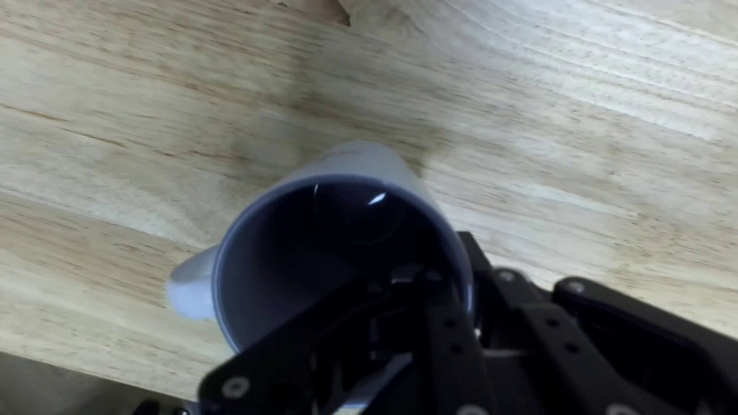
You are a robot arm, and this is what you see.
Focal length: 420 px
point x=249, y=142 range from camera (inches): 9.8
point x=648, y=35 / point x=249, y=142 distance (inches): 8.9
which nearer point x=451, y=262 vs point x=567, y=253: point x=451, y=262
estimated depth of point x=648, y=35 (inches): 8.9
